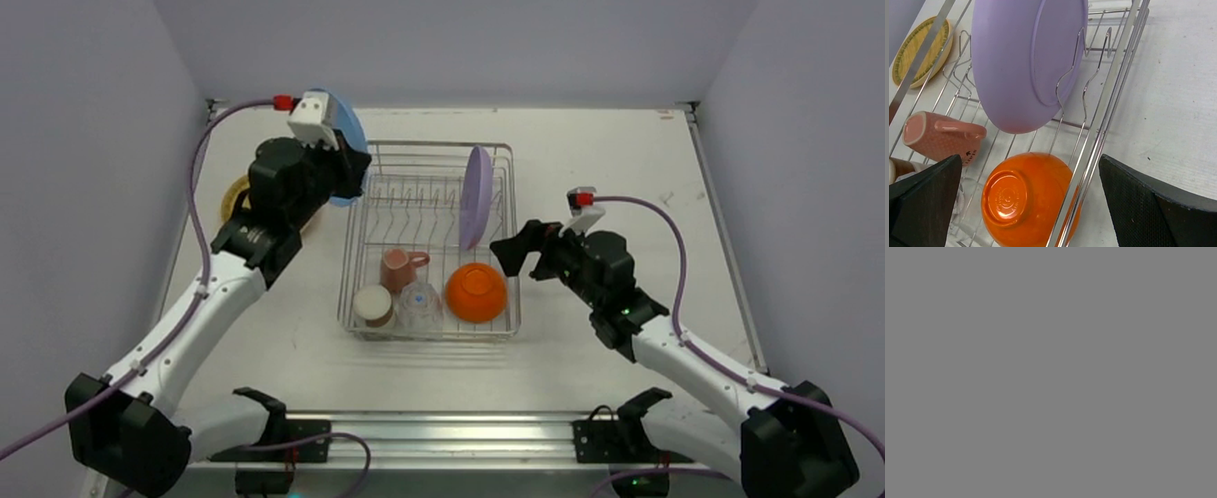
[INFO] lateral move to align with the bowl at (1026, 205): Left by 3 millimetres
